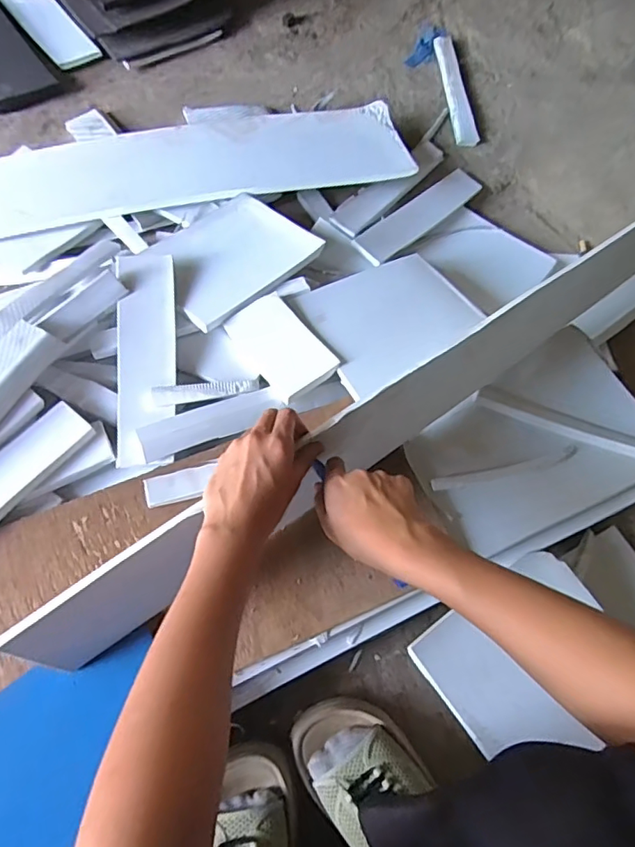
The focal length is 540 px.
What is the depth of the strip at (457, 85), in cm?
99.4
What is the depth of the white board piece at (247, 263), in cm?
73.2
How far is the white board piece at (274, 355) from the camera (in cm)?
65.9
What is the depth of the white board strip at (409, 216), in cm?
83.6
